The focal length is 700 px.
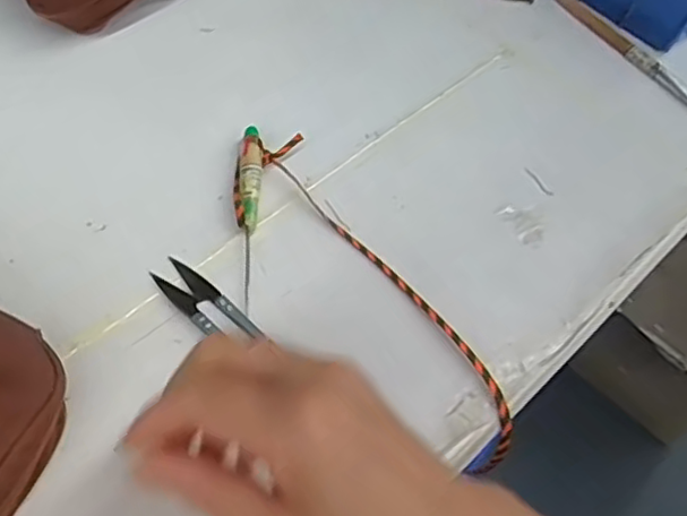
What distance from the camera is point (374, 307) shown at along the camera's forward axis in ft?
1.22

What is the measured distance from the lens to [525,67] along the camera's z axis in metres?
0.50

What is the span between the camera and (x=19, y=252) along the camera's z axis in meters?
0.35

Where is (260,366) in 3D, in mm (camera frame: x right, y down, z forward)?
(-29, 37, 241)

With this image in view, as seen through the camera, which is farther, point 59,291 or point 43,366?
point 59,291

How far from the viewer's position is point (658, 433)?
121.9 centimetres

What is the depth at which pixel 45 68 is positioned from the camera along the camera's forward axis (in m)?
0.42

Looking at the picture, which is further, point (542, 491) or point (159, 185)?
point (542, 491)

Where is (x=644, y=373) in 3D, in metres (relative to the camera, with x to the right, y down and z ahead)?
(0.441, 0.170, 1.128)

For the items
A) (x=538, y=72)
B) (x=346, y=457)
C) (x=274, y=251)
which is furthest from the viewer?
(x=538, y=72)

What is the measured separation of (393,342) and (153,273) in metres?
0.13

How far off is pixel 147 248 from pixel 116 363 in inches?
2.65

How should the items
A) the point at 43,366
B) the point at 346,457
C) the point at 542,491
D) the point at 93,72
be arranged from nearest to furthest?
1. the point at 346,457
2. the point at 43,366
3. the point at 93,72
4. the point at 542,491

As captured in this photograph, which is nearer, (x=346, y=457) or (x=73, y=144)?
(x=346, y=457)

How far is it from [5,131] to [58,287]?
11.4 centimetres

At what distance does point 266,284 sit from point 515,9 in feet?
0.97

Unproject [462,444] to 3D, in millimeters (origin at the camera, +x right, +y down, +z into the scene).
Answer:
(54, 87, 346)

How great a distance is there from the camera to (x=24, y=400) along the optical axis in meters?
0.26

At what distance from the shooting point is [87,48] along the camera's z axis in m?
0.44

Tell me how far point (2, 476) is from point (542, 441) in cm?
120.9

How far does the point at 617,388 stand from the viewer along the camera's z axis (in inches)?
47.60

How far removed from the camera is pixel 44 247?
0.36 m

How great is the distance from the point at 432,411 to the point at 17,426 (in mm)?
190
